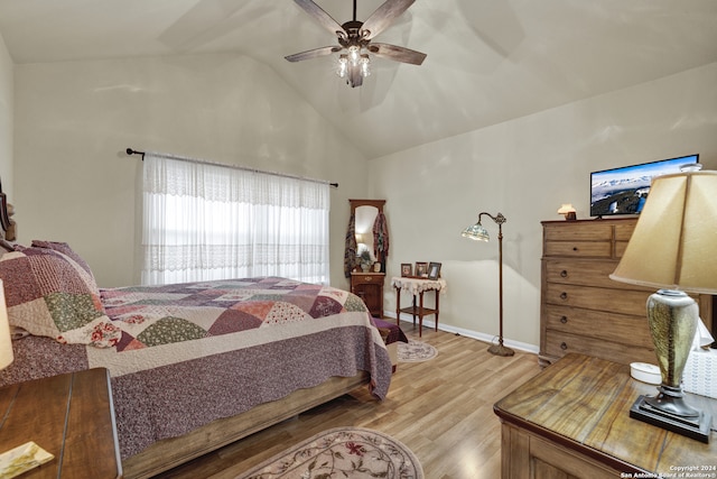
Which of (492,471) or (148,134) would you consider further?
(148,134)

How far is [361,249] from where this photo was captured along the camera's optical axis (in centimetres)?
499

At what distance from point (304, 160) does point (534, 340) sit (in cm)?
378

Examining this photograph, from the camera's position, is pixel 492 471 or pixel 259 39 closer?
pixel 492 471

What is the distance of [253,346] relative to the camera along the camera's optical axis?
175 cm

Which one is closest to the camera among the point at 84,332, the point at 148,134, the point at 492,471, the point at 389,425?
the point at 84,332

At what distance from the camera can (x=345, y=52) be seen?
250 centimetres

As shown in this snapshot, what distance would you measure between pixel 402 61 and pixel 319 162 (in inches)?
95.5

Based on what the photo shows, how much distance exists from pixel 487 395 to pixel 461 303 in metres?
1.70

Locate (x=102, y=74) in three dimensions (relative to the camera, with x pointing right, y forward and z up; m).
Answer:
(-2.56, 3.04, 1.64)

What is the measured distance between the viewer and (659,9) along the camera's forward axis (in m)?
2.24

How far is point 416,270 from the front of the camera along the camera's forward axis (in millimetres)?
4320

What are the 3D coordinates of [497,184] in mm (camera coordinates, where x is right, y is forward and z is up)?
(1713, 3742, 674)

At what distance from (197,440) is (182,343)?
52 centimetres

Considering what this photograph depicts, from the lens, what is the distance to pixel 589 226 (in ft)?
8.62

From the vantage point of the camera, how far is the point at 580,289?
2668mm

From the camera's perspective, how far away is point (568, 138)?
10.5 ft

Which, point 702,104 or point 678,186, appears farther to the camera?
point 702,104

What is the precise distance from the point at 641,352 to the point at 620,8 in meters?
2.62

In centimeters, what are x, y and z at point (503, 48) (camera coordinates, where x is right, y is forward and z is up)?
(136, 286, 179)

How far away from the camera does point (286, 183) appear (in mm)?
4324

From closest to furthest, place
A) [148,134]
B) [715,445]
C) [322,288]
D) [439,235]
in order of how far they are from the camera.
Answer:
[715,445] → [322,288] → [148,134] → [439,235]

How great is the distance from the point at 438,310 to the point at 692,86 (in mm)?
3262
